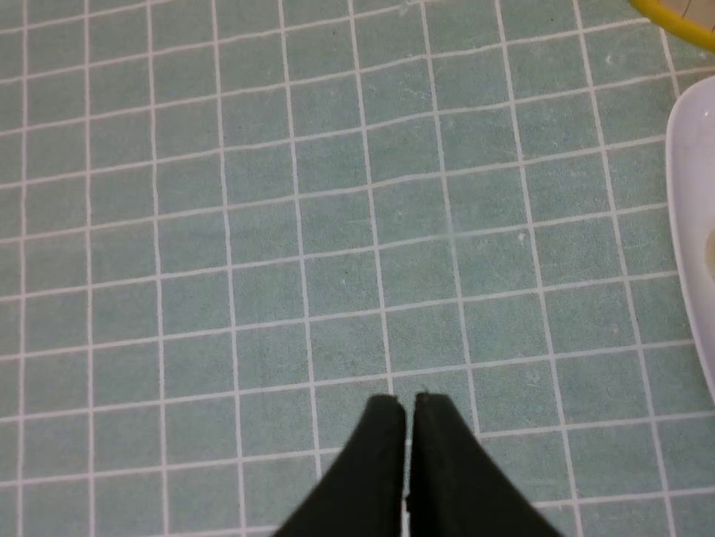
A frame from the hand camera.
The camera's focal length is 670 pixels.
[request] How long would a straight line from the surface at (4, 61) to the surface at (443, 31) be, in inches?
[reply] About 12.4 in apart.
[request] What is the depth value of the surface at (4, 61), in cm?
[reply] Looks like 49.9 cm.
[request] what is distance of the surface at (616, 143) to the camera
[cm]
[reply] Its depth is about 39.5 cm.
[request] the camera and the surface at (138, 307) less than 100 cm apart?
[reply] yep
